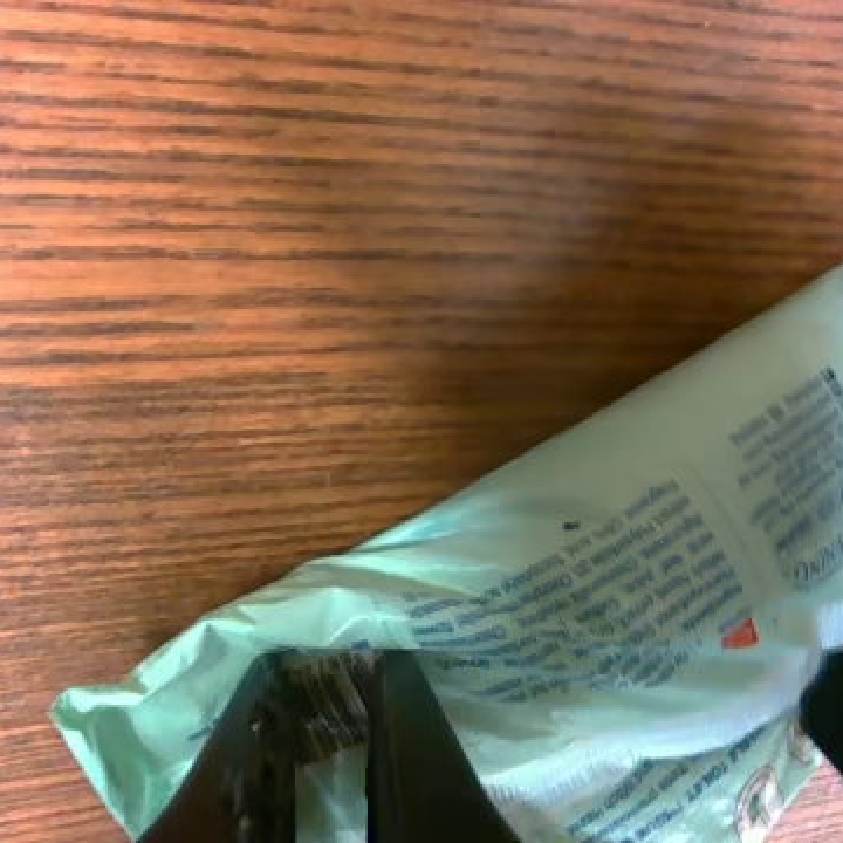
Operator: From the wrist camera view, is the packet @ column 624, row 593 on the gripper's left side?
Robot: no
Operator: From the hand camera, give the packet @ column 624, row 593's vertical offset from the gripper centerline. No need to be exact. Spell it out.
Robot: one centimetre up
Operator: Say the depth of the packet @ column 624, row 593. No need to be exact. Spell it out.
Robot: ten centimetres
